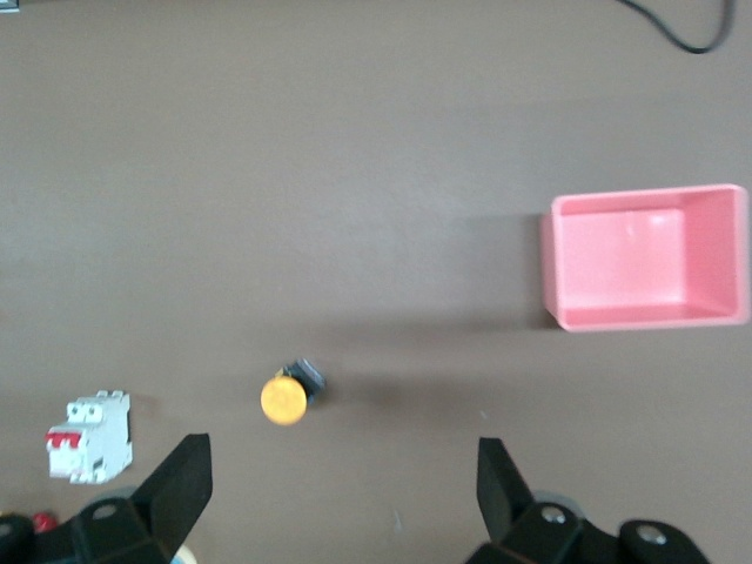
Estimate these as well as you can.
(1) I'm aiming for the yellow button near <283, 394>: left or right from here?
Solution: Left.
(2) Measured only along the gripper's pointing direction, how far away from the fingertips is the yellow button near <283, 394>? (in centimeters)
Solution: 21.3 centimeters.
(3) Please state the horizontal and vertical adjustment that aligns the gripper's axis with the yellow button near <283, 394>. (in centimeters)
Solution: Left 6.7 centimeters and down 5.8 centimeters.
